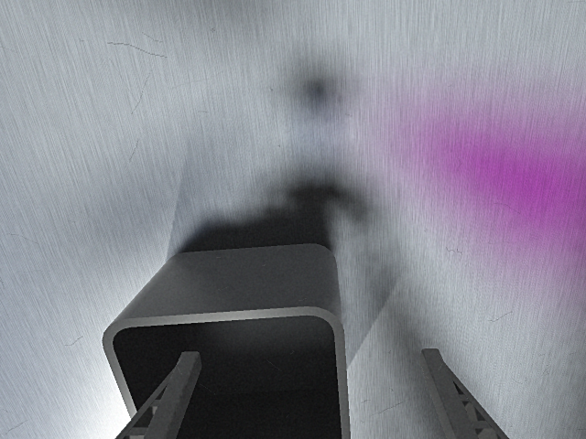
Q: Up or down, going by the wrist camera, to point the end effector at the spot at pixel <211, 433>?
A: down
Q: Work out where to send the fingers, relative to themselves, to reach the spot at pixel <148, 168>. Report lengths in mm.
A: left 84 millimeters, up 54 millimeters, forward 76 millimeters
Q: How far does the arm still need to advance before the fingertips are even with the spot at pixel <3, 193> in mm?
A: about 77 millimeters
Q: Identify whether the bin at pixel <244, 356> is left or right of the gripper in the image.
A: left
Q: Could you tell me how far to the left or right the spot at pixel <211, 433> is from the fingers in mm?
A: left 61 millimeters
Q: what's the side-to-side gap from the fingers to the spot at pixel <3, 193>
Report lengths in mm.
A: left 164 millimeters
Q: Along the gripper's own up/down axis, how far is the spot at pixel <3, 193> from the gripper's pointing line in mm?
A: up 40 millimeters
